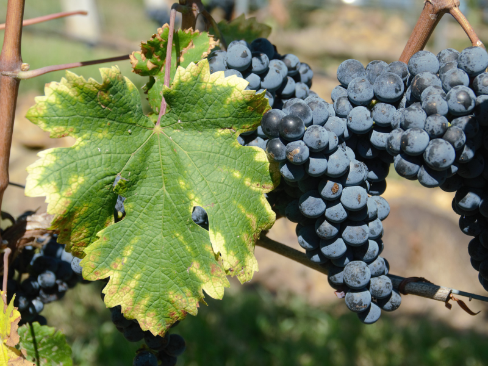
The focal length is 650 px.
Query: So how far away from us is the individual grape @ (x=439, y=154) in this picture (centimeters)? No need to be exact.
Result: 25 centimeters.
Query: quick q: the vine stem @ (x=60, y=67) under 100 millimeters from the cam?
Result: Nope.
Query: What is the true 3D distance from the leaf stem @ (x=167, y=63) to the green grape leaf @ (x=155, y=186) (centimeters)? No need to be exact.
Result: 6 centimeters.
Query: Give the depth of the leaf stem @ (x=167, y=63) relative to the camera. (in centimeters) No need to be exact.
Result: 29 centimeters.
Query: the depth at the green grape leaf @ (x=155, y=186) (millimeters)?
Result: 285 millimeters.
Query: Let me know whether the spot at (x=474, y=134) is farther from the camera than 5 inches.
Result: Yep.
